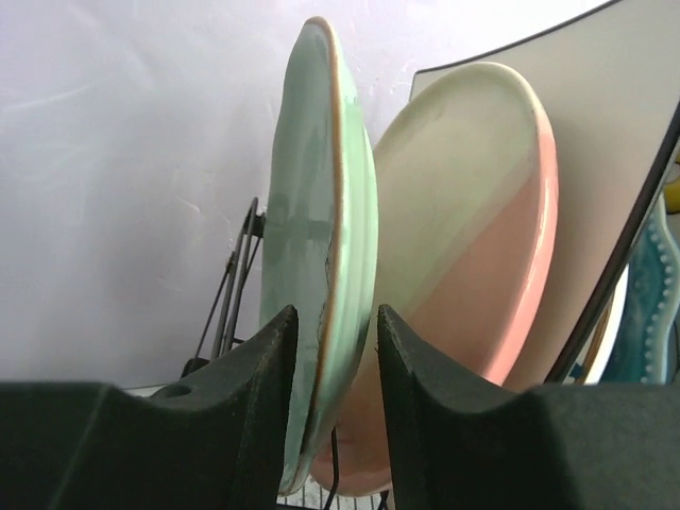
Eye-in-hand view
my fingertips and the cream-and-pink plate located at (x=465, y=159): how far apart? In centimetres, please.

approx. 9.0 cm

